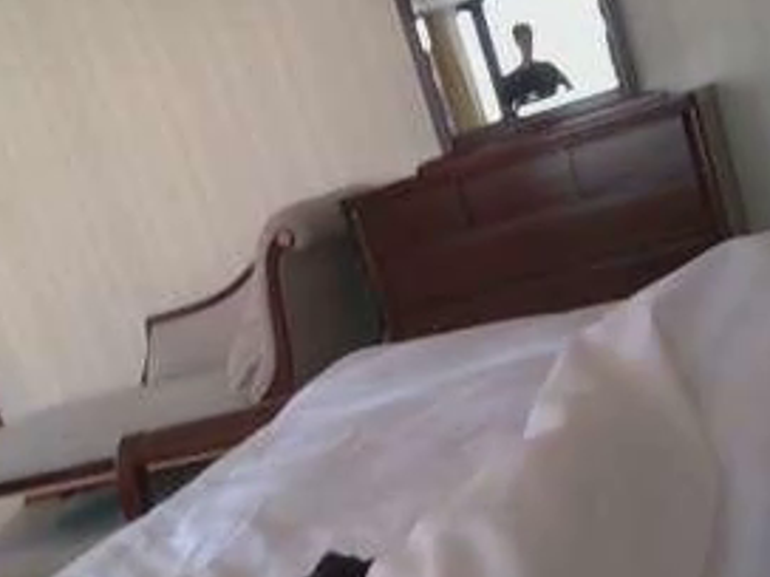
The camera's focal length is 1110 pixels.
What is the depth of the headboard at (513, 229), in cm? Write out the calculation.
Physical span: about 114.3 cm
Edge pixels: (370, 270), (730, 169)
Apparent span = sqrt((730 - 370)^2 + (270 - 169)^2) = 374 px
Distance = focal length * physical span / apparent span = 1110 * 114.3 / 374 = 339.2 cm
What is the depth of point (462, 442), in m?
1.268
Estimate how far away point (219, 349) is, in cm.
412.7
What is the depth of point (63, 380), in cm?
457.0
